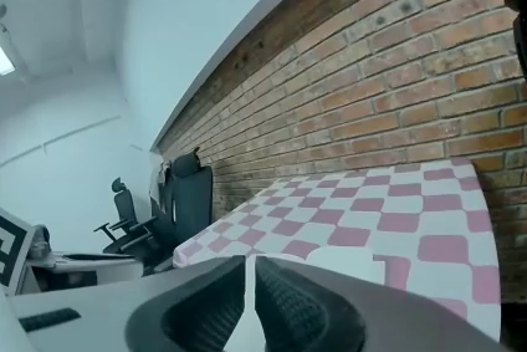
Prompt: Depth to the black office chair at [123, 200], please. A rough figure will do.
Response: 217 centimetres.

